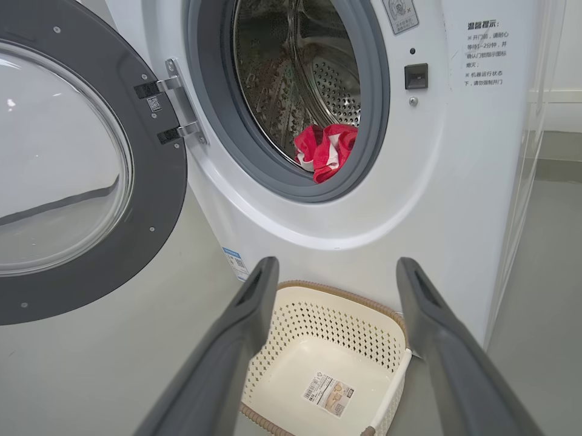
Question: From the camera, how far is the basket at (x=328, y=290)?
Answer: 49.0 cm.

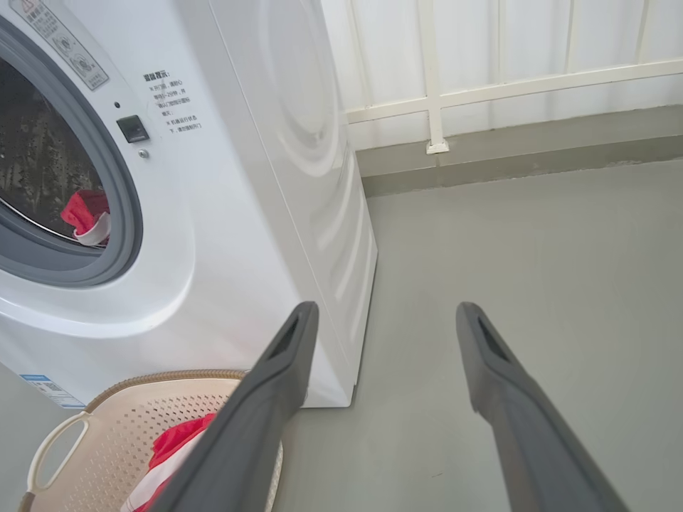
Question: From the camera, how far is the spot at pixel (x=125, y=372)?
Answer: 53.4 cm.

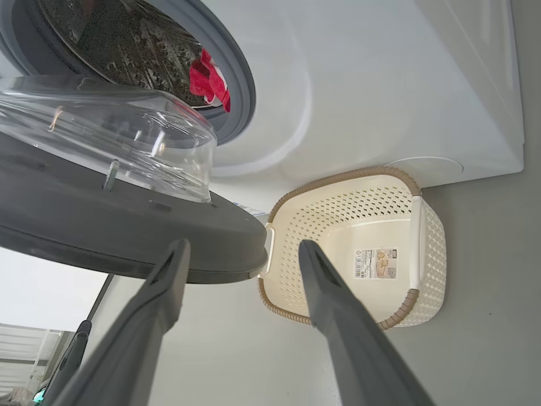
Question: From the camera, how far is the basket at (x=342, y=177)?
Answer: 43.0 cm.

